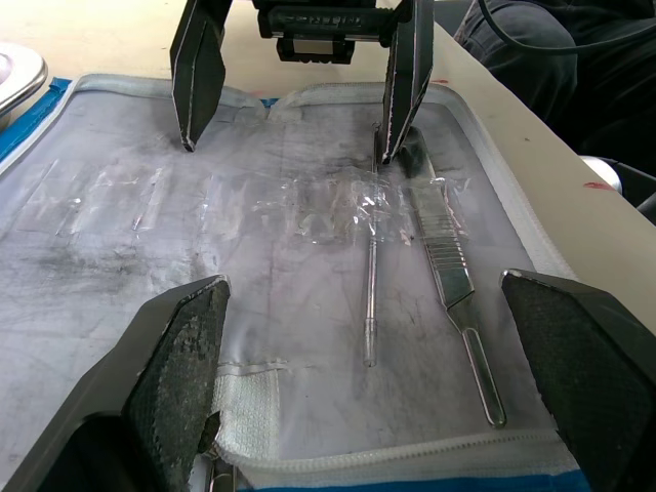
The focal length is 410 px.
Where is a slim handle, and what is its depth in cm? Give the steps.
Pixel: (493, 407)
Edge pixels: (466, 328), (500, 428)
Size in the image = sqrt((500 - 466)**2 + (428 - 328)**2) = 106 px
True size ~ 2.3 cm
Depth = focal length * true size / size in the image = 410 * 2.3 / 106 = 8.9 cm
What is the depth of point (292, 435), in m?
0.08
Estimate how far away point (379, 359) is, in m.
0.09
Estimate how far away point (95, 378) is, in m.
0.06
